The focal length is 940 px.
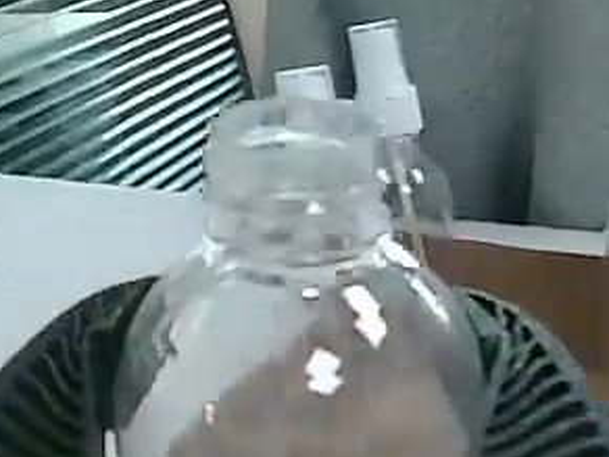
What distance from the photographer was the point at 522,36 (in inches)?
19.75

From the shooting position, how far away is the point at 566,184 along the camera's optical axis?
20.46 inches

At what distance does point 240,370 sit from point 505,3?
433 millimetres

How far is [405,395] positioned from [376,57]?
10.06 inches

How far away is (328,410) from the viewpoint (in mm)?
103

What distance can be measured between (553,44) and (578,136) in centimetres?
5.2

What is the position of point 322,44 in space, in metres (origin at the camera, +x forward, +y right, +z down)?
(0.565, 0.011, -0.112)

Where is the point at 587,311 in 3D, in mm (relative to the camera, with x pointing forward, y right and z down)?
(378, 113, 33)

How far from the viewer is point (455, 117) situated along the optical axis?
54.2 centimetres

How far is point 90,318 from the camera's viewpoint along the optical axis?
11.5cm

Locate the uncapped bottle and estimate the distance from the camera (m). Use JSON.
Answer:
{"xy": [303, 374], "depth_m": 0.103}

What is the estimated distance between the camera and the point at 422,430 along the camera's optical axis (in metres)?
0.104

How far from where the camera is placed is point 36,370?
104 mm

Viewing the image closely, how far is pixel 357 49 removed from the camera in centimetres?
35.0
